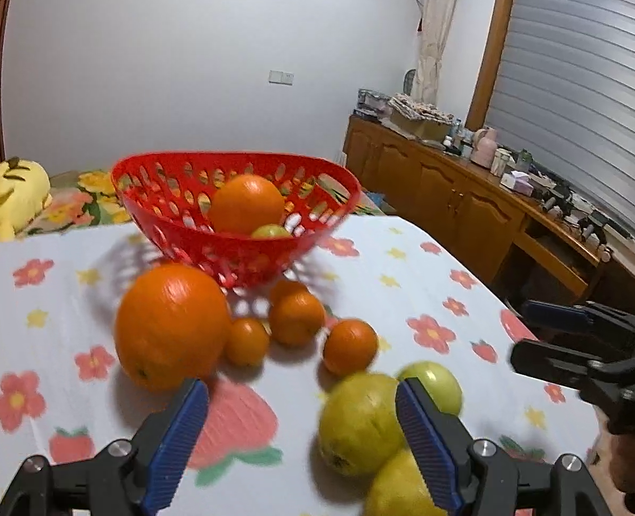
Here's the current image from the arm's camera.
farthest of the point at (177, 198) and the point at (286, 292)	The point at (177, 198).
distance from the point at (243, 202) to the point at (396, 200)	5.7 ft.
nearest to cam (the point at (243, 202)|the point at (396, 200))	The point at (243, 202).
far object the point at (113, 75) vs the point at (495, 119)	The point at (495, 119).
